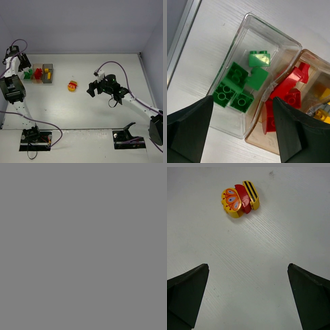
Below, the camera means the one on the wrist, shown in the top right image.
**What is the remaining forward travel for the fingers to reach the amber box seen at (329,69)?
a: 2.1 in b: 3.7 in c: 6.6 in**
a

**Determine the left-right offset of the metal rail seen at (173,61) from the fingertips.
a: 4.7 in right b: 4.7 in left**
b

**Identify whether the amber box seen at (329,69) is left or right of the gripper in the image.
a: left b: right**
b

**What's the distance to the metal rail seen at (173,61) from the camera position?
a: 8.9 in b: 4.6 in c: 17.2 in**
a

